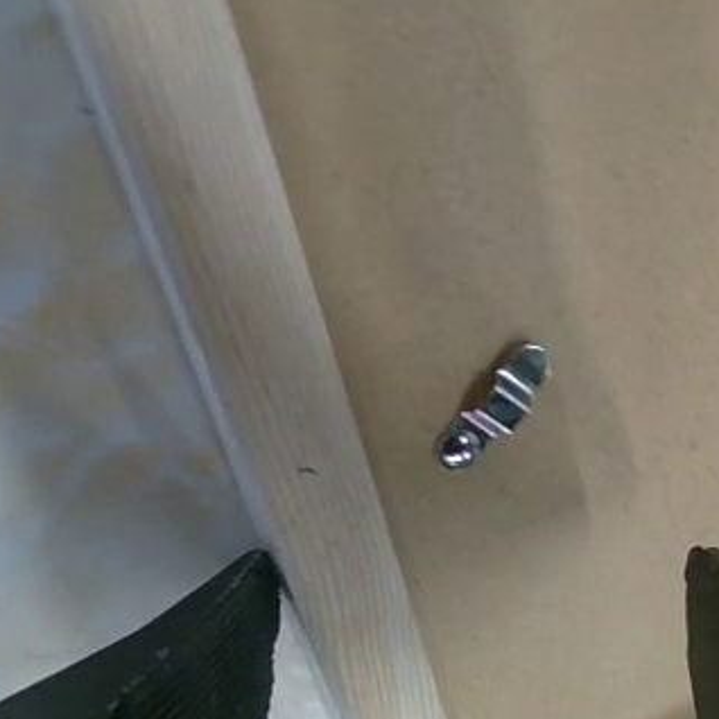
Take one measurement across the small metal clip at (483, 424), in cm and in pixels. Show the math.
Actual size: about 2.5 cm
Opposite edges: (447, 470), (545, 348)
Apparent size = sqrt((545 - 447)^2 + (470 - 348)^2) = 156 px
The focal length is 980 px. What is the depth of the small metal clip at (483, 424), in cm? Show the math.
Distance = focal length * actual size / apparent size = 980 * 2.5 / 156 = 15.7 cm
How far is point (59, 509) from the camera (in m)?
0.13
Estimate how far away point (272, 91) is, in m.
0.12
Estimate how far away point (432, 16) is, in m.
0.13
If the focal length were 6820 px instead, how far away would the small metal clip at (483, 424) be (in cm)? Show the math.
Distance = focal length * actual size / apparent size = 6820 * 2.5 / 156 = 109.3 cm
